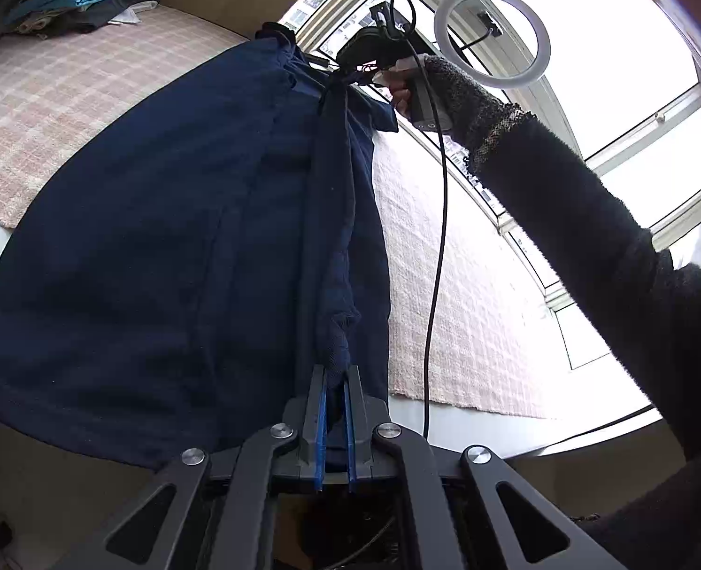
Question: the spot at 522,102 vs the spot at 409,86, which is further away
Answer: Between the spot at 522,102 and the spot at 409,86, the more distant from the lens is the spot at 522,102.

Question: Need to know the nearer one: the spot at 488,80 or the spot at 419,83.
Answer: Comparing how far the spot at 488,80 and the spot at 419,83 are from the camera, the nearer is the spot at 419,83.

Question: is the spot at 443,60 closer than 200 mm to the camera
Reply YES or NO.
Answer: NO.

Question: Compute the depth of the spot at 445,60 in camera coordinates. Use mm.
Answer: By my estimate, the spot at 445,60 is 239 mm from the camera.

Question: Tell me the distance from the viewpoint to the spot at 402,97. Use mm.
Answer: The depth of the spot at 402,97 is 270 mm.

